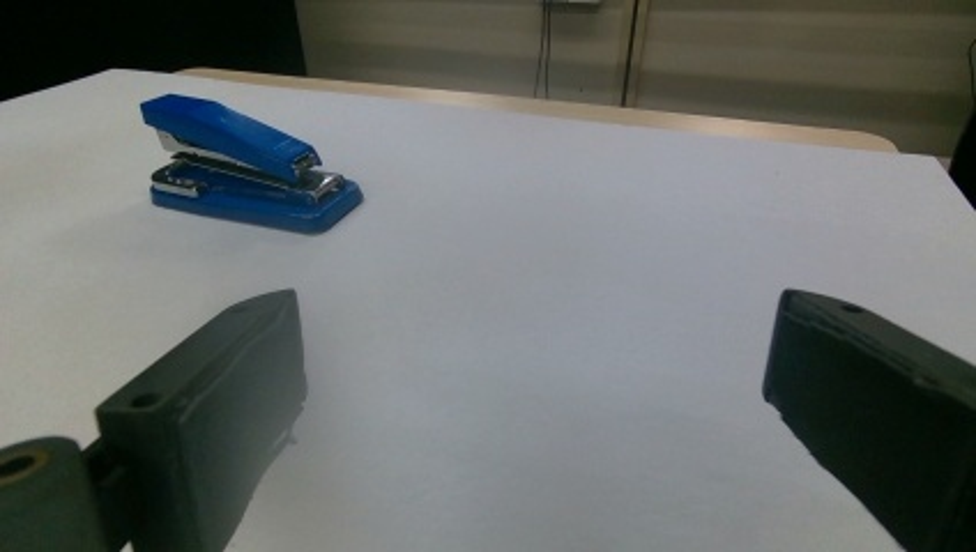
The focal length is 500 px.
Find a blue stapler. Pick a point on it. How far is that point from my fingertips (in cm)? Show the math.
Where the fingertips would meet: at (526, 304), depth ≈ 11.2 cm
Blue stapler: at (242, 175), depth ≈ 29.0 cm
Ahead = object depth − fingertip depth = 29.0 − 11.2 = 17.8 cm
Right of the fingertips ≈ -15.1 cm
Down from the fingertips ≈ -6.4 cm
Total distance = √(ahead² + right² + down²) = √(17.8² + (-15.1)² + (-6.4)²) = 24.2 cm
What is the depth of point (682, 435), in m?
0.169
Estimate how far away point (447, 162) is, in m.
0.348
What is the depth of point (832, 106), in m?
1.282
